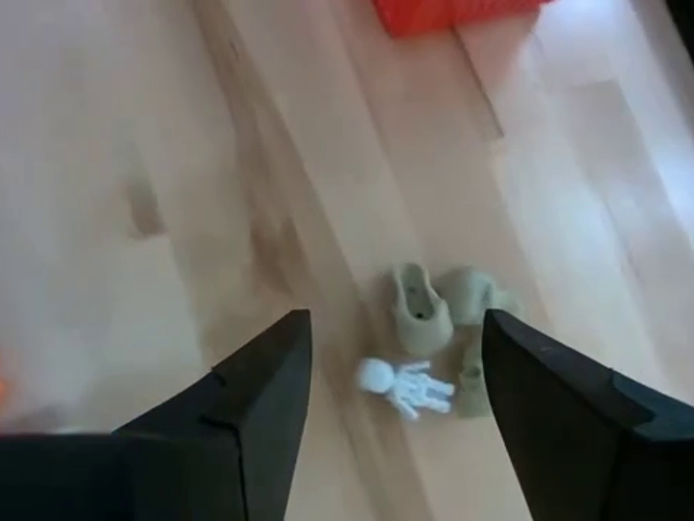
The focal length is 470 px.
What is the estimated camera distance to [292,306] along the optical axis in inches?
6.78

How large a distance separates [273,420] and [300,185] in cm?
12.1

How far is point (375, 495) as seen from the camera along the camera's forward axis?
16.4 cm

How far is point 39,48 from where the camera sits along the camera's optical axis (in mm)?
172

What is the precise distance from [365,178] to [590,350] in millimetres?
118

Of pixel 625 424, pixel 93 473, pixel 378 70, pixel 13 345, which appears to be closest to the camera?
pixel 93 473

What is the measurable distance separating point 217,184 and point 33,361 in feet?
0.270

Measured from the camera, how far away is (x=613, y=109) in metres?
0.224

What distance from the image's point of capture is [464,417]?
166 millimetres

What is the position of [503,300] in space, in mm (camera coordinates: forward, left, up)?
(177, -59, -15)

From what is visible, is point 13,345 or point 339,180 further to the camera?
point 339,180

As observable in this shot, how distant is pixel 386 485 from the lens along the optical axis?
166 millimetres

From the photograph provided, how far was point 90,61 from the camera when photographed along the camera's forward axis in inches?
6.90

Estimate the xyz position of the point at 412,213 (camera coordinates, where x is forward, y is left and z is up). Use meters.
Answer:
(0.190, -0.027, 0.019)

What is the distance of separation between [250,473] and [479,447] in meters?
0.135

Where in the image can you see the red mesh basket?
[453, 12]

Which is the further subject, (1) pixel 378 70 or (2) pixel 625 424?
(1) pixel 378 70

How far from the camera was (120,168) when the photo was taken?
0.556ft
